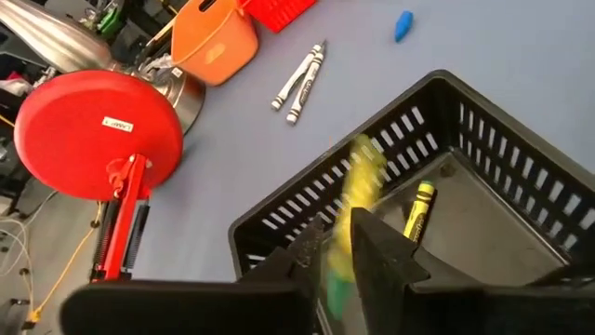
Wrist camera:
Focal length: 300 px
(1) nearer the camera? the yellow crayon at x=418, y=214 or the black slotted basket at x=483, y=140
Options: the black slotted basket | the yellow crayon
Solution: the black slotted basket
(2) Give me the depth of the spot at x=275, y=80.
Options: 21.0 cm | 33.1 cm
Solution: 33.1 cm
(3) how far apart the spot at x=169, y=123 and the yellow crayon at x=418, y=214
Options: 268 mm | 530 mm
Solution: 268 mm
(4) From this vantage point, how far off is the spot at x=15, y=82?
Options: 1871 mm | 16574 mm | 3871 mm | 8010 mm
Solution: 1871 mm
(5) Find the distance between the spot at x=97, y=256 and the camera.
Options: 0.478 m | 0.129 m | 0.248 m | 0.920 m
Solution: 0.248 m
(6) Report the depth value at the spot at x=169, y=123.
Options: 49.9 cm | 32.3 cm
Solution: 32.3 cm
